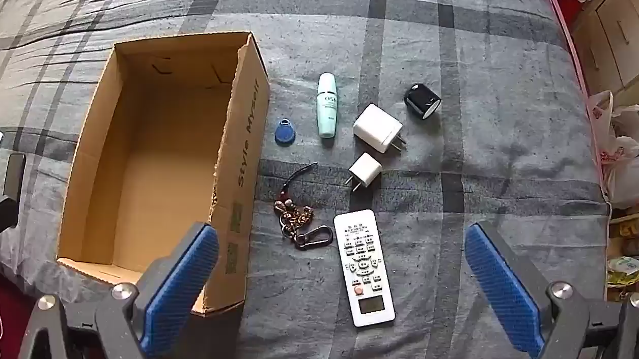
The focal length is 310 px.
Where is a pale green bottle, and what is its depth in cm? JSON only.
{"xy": [327, 105], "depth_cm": 39.6}
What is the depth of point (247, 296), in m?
0.321
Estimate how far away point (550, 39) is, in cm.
45.0
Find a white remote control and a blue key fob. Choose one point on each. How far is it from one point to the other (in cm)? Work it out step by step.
White remote control: at (364, 269), depth ≈ 32.6 cm
Blue key fob: at (285, 130), depth ≈ 40.0 cm
Offset across the image ≈ 18.3 cm
Depth offset = 40.0 - 32.6 = 7.4 cm
Straight-line distance = √(offset across the image² + depth offset²) = √(18.3² + 7.4²) = 19.7 cm
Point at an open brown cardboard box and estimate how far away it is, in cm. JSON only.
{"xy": [146, 159], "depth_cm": 38.3}
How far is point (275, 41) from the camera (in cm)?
45.5
